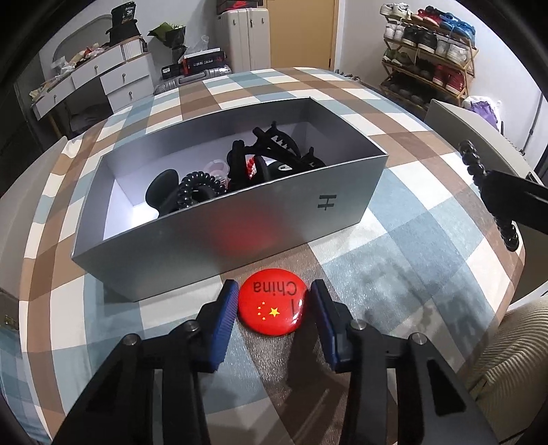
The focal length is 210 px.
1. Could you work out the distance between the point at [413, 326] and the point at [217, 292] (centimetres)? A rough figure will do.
Around 13 cm
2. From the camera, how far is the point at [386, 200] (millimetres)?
Around 167 mm
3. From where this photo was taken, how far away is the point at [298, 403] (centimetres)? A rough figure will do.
Around 9 cm
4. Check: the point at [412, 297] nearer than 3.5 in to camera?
No
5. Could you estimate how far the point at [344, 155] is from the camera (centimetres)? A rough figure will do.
Around 14 cm
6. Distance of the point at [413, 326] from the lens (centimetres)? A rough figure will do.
Around 11 cm
